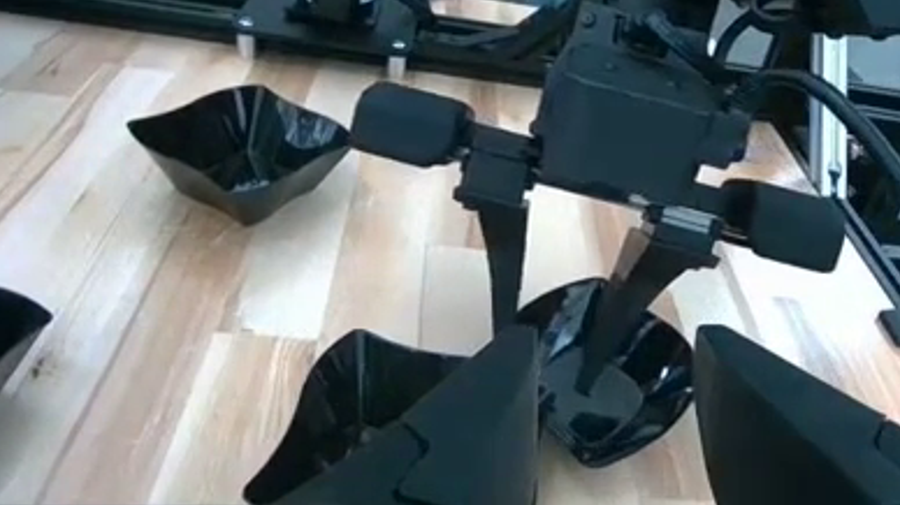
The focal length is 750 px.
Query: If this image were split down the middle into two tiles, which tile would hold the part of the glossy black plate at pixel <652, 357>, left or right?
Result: right
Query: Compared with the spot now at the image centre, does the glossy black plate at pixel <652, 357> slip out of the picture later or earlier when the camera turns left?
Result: earlier
